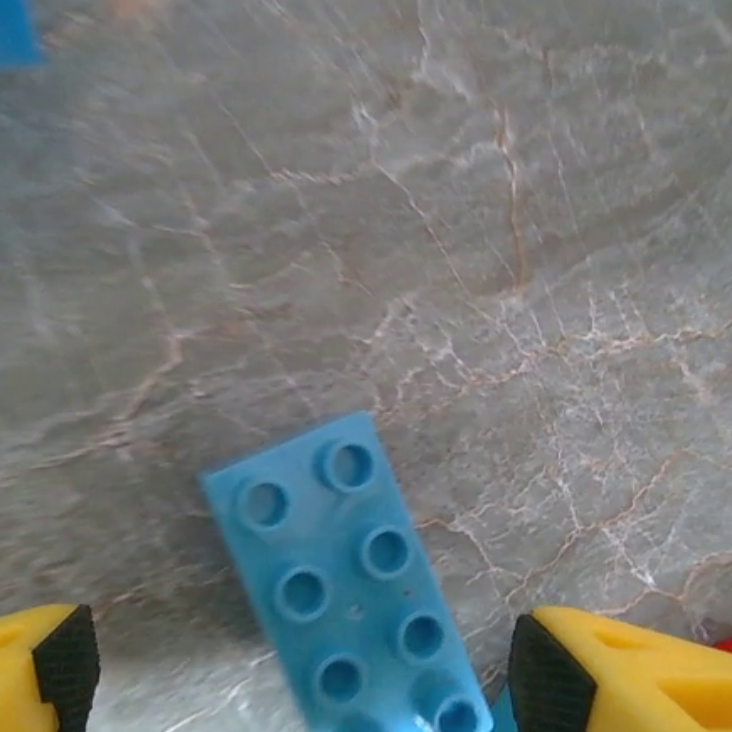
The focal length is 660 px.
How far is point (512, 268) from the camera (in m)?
0.149
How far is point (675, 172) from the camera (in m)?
0.161
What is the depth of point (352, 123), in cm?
14.3
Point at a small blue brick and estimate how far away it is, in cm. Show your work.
Pixel: (313, 519)
Edge pixels: (272, 642), (432, 576)
Apparent span = sqrt((432 - 272)^2 + (642 - 576)^2) = 173 px
Actual span: about 3.1 cm
Depth = focal length * actual span / apparent span = 660 * 3.1 / 173 = 11.8 cm
